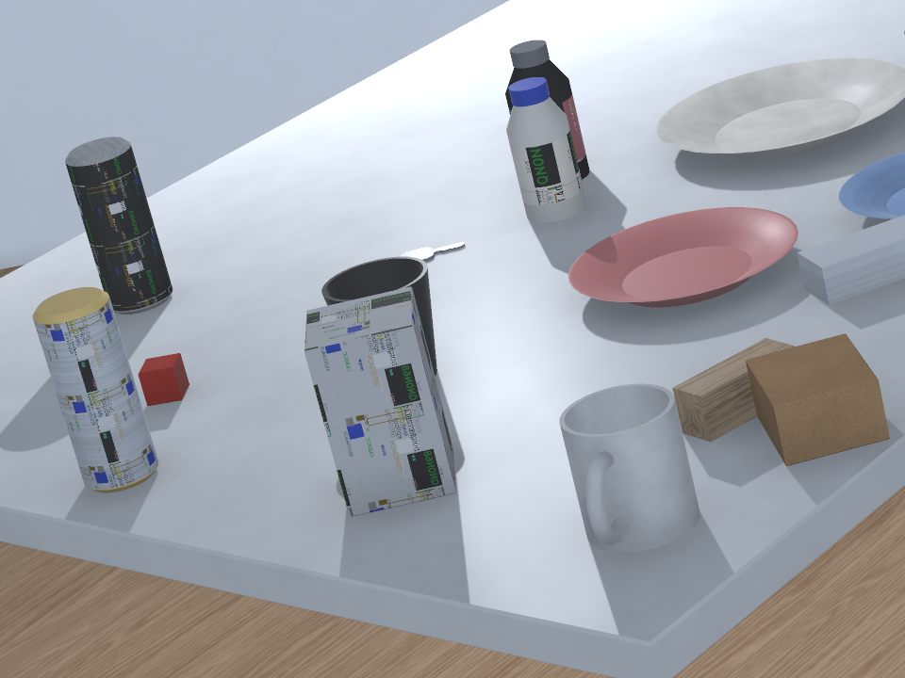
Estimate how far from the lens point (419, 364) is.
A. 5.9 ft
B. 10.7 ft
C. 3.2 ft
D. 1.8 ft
A.
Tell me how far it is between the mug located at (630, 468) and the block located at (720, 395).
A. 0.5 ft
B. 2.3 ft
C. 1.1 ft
A.
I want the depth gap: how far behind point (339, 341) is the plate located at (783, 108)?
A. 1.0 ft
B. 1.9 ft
B.
